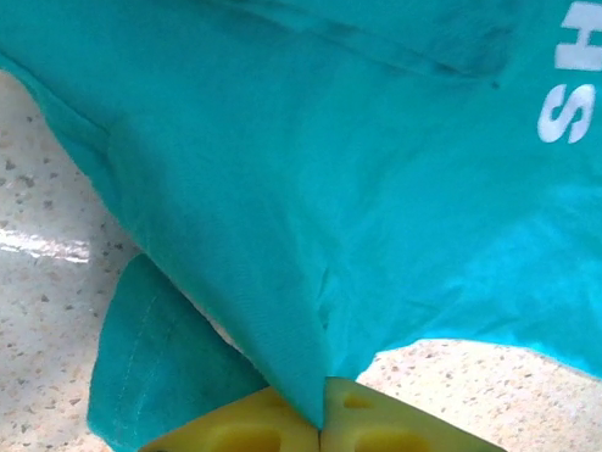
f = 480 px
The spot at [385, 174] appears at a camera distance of 18.8 cm.
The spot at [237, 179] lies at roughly 14.7 cm from the camera.
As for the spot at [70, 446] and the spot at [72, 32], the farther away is the spot at [70, 446].
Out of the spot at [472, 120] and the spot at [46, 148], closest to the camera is the spot at [46, 148].
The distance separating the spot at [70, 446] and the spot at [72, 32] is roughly 15.2 cm.
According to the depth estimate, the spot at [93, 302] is 16.7 cm from the camera.
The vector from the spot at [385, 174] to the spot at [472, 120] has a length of 4.4 cm.
